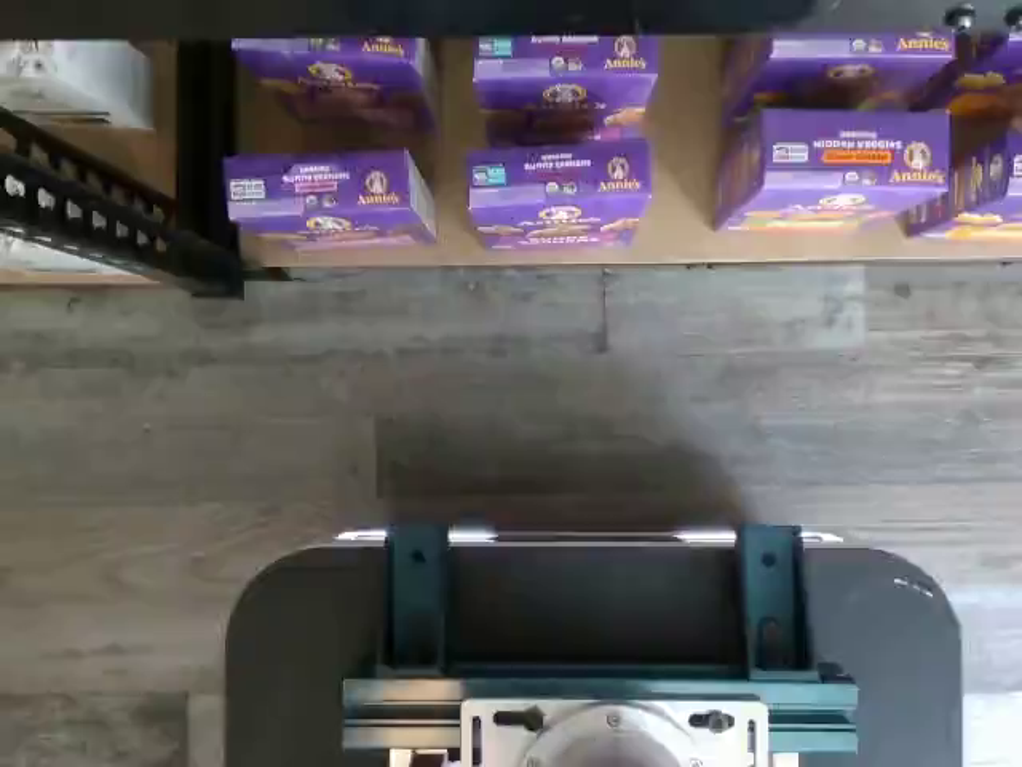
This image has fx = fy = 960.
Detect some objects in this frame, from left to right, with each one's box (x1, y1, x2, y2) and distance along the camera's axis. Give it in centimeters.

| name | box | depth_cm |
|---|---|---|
| white box | [0, 40, 153, 129] | 76.1 |
| purple cracker box | [224, 150, 436, 249] | 72.3 |
| purple cracker box | [232, 37, 436, 129] | 77.7 |
| purple cracker box | [468, 139, 652, 249] | 72.1 |
| purple cracker box | [474, 35, 658, 145] | 73.9 |
| purple cracker box | [715, 109, 950, 232] | 71.4 |
| purple cracker box | [722, 32, 953, 120] | 75.5 |
| purple cracker box | [902, 129, 1022, 240] | 76.0 |
| purple cracker box | [923, 32, 1022, 118] | 80.8 |

